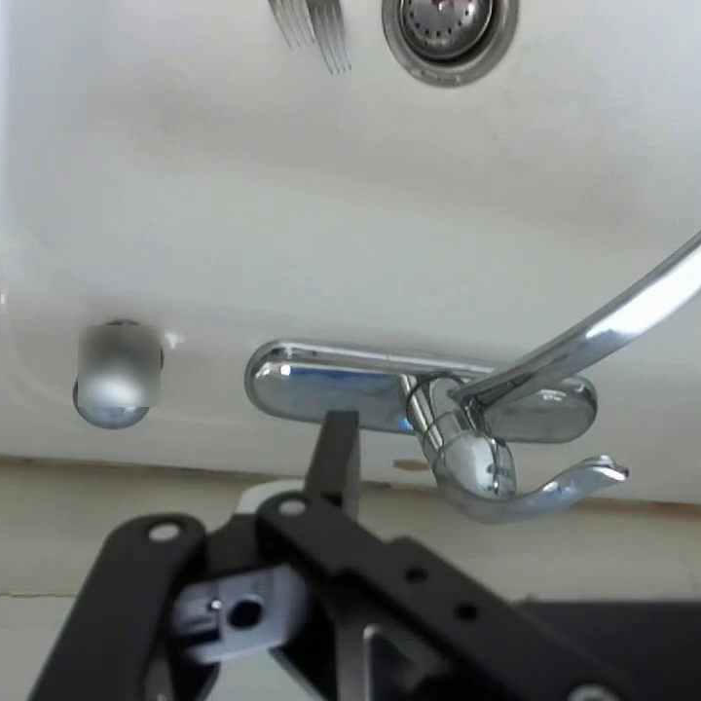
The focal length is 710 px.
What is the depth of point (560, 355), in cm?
39.1
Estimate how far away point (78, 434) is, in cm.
45.8
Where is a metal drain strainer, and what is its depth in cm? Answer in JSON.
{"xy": [441, 30], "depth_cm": 59.1}
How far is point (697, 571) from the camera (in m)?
0.55
